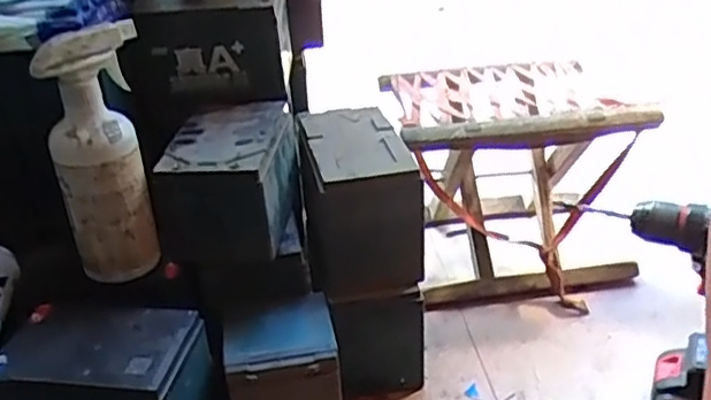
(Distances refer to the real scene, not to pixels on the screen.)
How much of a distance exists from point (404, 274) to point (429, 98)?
10.09 inches

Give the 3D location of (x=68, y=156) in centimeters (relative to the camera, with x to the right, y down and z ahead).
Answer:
(-22.8, -3.4, 58.7)

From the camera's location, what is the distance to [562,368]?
2.680 ft

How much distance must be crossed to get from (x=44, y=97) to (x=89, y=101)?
4.2 centimetres

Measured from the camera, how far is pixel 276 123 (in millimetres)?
702

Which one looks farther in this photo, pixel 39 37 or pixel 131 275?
pixel 131 275

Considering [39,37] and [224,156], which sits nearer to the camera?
[39,37]

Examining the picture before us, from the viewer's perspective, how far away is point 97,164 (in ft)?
1.939

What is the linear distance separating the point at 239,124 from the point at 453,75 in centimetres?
33.9

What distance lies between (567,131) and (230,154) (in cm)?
37.8

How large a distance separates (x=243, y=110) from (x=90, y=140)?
0.172 m

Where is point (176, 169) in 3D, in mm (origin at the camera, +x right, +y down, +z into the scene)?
(-153, -26, 635)

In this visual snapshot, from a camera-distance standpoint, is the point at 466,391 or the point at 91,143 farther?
the point at 466,391

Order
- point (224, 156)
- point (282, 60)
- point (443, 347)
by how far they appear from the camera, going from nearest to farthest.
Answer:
point (224, 156) < point (282, 60) < point (443, 347)

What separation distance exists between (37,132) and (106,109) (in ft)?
0.252

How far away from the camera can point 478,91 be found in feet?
3.085

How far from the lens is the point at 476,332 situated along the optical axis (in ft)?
2.862

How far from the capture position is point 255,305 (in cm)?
69.2

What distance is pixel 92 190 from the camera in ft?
1.963

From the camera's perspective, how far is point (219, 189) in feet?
2.088

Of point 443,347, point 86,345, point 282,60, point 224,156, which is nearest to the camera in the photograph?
point 86,345

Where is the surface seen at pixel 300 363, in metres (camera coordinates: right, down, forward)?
(-0.047, 0.140, 0.631)

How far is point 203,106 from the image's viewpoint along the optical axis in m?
0.734
